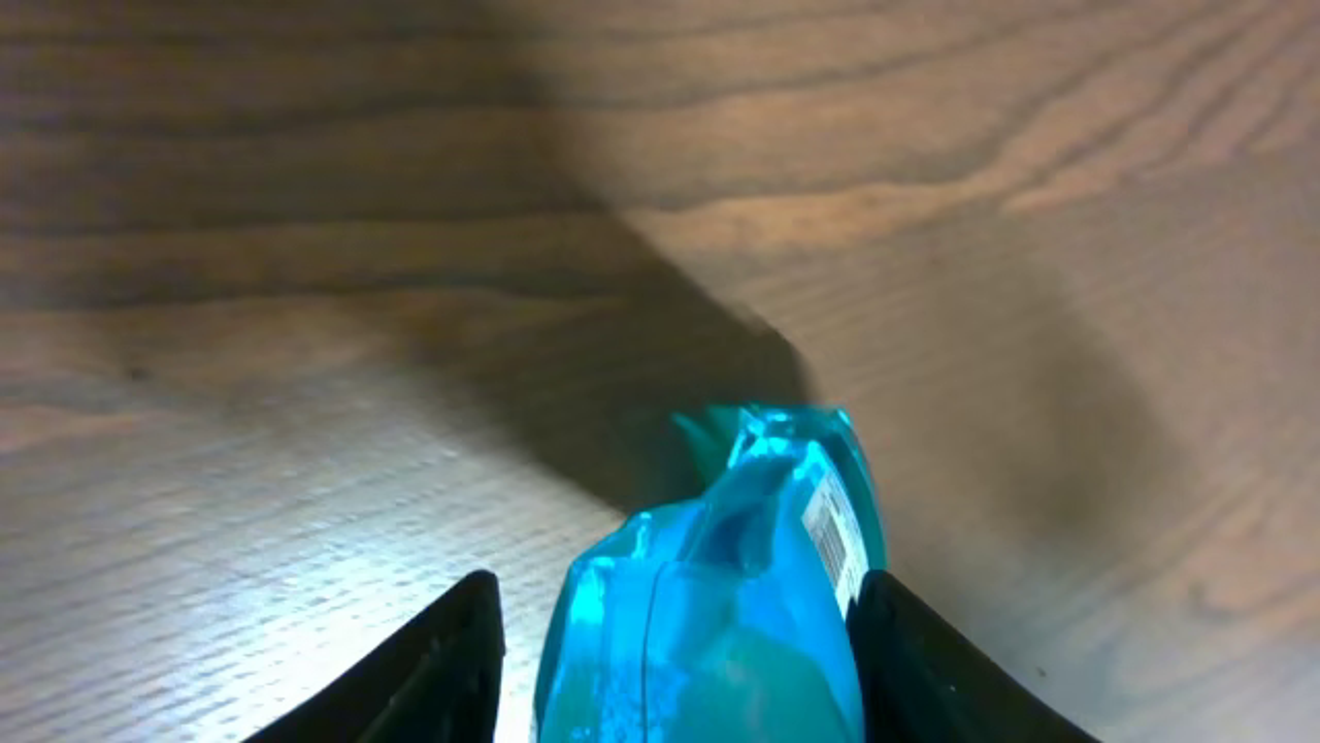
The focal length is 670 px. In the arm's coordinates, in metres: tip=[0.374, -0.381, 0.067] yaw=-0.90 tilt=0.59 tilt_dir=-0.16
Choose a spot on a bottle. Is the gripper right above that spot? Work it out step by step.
Bottle: at (712, 601)
Going straight down, the gripper lands at: (658, 609)
Offset right in the picture ≈ -0.002 m
Offset up in the picture ≈ 0.009 m
Picture right, in the arm's axes = (cos(yaw), sin(yaw)) = (cos(-0.90), sin(-0.90)) = (0.622, -0.783)
Picture up, in the arm's axes = (-sin(yaw), cos(yaw)) = (0.783, 0.622)
Move = offset right × picture right + offset up × picture up = -0.002 × (0.622, -0.783) + 0.009 × (0.783, 0.622) = (0.006, 0.007) m
New position = tip + move = (0.374, -0.381) + (0.006, 0.007) = (0.380, -0.374) m
Length of the move = √(0.006² + 0.007²) = 0.009 m
Lined up (within 0.02 m)? 0.009 < 0.02, so yes
